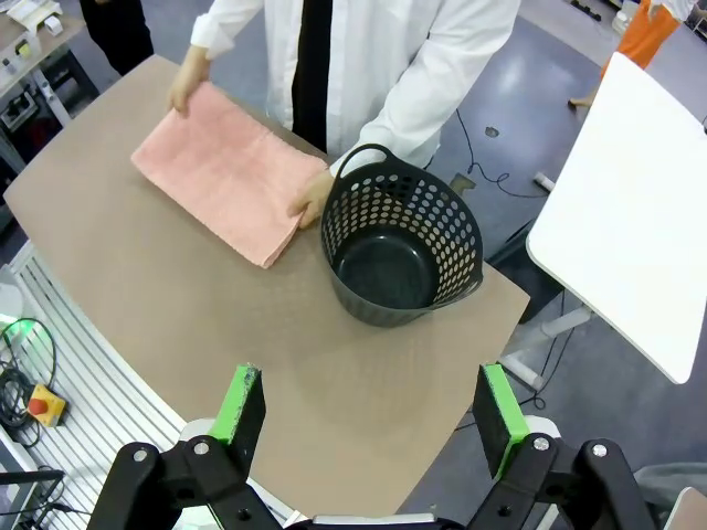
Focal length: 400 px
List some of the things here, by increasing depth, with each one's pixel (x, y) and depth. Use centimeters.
1. white table: [112, 406], 74.8 cm
2. black plastic basket: [400, 246], 78.4 cm
3. white table: [623, 223], 88.7 cm

